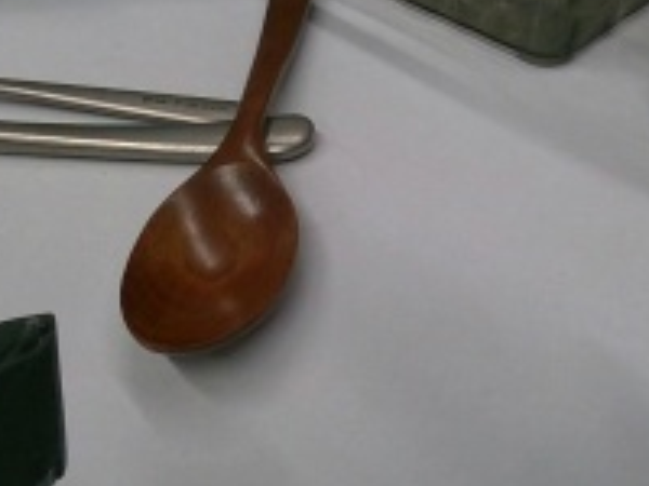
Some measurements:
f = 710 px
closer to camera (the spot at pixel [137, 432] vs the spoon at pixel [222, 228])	the spot at pixel [137, 432]
